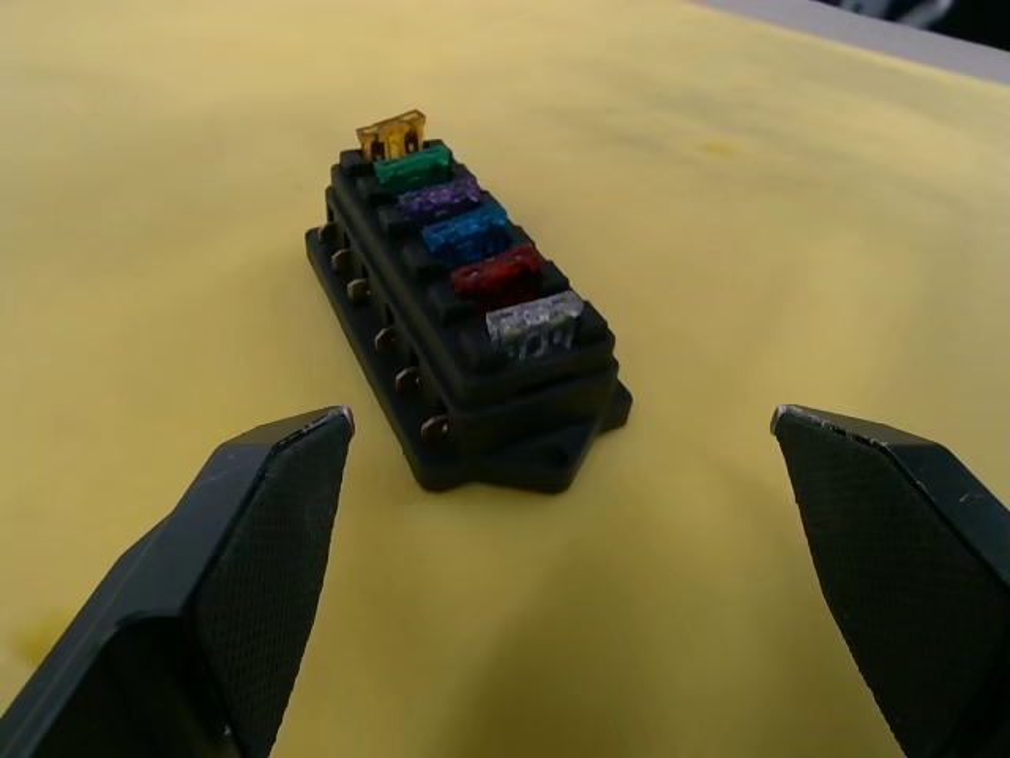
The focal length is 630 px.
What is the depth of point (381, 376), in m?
0.142
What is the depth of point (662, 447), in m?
0.141
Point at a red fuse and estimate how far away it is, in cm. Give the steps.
Location: (502, 280)
Endpoints: (456, 295), (538, 268)
Size in pixels = sqrt((538 - 456)^2 + (295 - 268)^2) = 86 px
Actual size ≈ 1.8 cm
Depth = focal length * actual size / size in pixels = 630 * 1.8 / 86 = 13.2 cm
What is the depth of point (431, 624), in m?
0.102
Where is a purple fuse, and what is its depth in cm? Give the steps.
Location: (433, 204)
Endpoints: (402, 212), (480, 190)
Size in pixels = sqrt((480 - 402)^2 + (212 - 190)^2) = 81 px
Actual size ≈ 2.0 cm
Depth = focal length * actual size / size in pixels = 630 * 2.0 / 81 = 15.6 cm
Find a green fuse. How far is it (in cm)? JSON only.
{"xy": [418, 169], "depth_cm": 15.9}
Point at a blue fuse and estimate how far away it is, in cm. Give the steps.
Location: (461, 240)
Endpoints: (429, 252), (508, 223)
Size in pixels = sqrt((508 - 429)^2 + (252 - 223)^2) = 84 px
Actual size ≈ 2.0 cm
Depth = focal length * actual size / size in pixels = 630 * 2.0 / 84 = 15.0 cm
